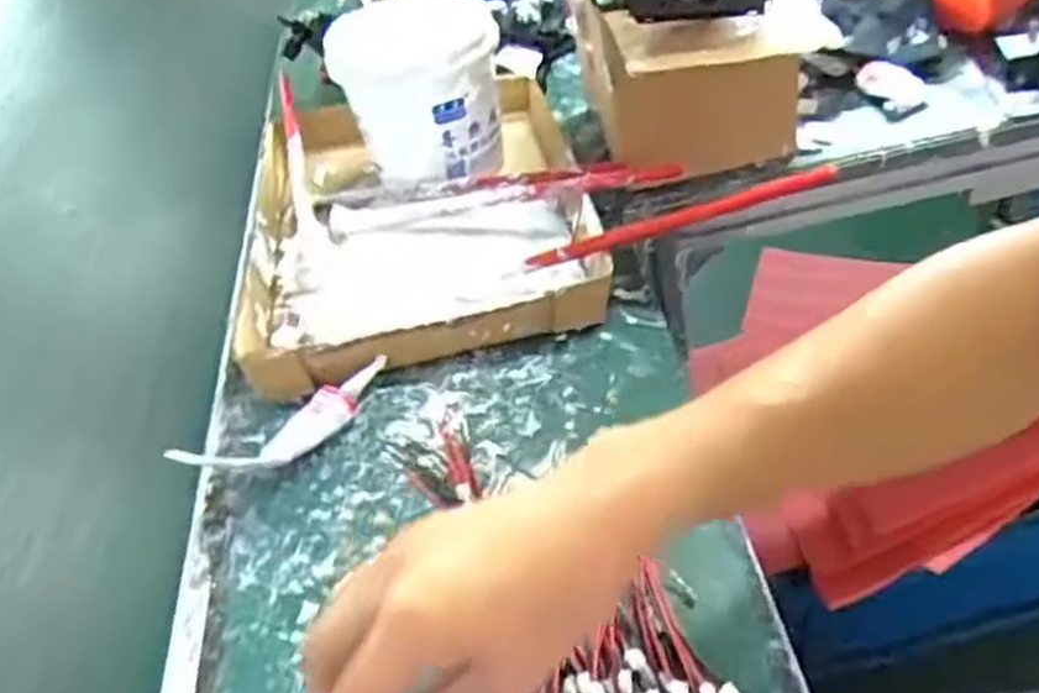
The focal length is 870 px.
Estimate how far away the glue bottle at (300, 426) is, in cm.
50.2
